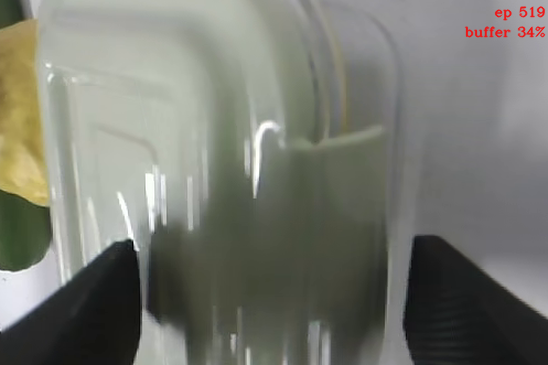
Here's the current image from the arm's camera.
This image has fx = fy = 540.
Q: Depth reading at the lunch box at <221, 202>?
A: Roughly 3.9 in.
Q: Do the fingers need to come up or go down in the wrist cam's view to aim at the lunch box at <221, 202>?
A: Up.
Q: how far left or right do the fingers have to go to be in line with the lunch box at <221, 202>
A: Left: 0.4 in.
